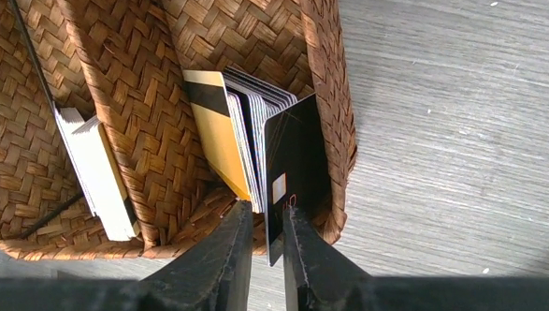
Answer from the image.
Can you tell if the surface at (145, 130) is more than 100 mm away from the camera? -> yes
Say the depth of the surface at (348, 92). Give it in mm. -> roughly 215 mm
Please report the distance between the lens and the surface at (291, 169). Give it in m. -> roughly 0.155 m
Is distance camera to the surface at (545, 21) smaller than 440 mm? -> yes
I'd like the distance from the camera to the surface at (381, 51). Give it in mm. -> roughly 210 mm
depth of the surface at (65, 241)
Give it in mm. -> roughly 214 mm
